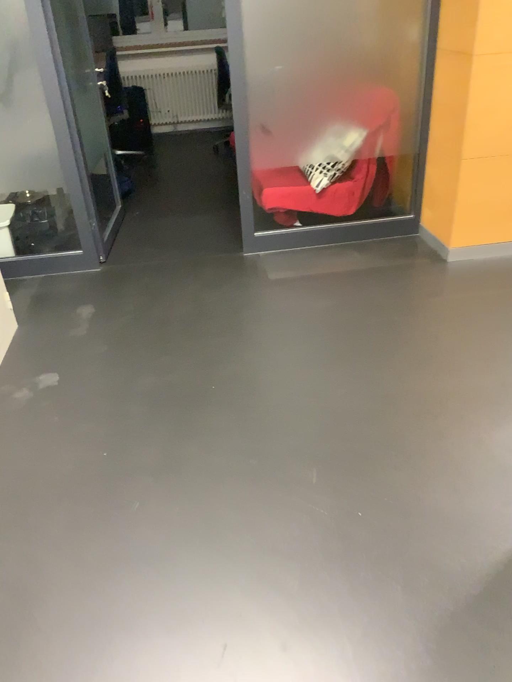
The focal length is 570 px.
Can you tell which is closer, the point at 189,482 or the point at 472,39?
the point at 189,482

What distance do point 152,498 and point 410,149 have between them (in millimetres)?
2658

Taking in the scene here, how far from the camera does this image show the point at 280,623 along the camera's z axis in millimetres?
1459

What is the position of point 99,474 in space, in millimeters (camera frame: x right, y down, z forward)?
(-541, 488, 1961)

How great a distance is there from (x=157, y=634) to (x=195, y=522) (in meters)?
0.36

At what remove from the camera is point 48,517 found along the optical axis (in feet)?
5.93

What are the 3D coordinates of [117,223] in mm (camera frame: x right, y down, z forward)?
(-1005, -803, 4133)

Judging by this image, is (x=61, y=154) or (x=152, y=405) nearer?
(x=152, y=405)

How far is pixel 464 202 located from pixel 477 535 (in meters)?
2.05

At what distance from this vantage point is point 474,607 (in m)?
1.46

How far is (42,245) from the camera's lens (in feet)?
11.8

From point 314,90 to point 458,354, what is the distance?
171 centimetres

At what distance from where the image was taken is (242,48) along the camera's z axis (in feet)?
9.78

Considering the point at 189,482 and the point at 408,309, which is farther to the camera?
the point at 408,309

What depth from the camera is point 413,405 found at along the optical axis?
7.15 feet

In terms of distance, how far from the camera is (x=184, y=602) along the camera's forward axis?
1.53 metres

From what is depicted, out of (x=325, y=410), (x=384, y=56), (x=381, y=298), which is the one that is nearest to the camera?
(x=325, y=410)

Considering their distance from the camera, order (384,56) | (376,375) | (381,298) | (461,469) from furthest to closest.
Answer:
(384,56) → (381,298) → (376,375) → (461,469)

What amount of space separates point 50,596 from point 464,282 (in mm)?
2465

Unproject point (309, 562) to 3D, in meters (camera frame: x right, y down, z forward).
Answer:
(0.15, 0.65, 1.61)

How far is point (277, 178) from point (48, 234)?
1511mm

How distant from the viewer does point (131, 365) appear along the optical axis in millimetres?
2545

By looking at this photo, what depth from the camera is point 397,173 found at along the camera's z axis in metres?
3.62
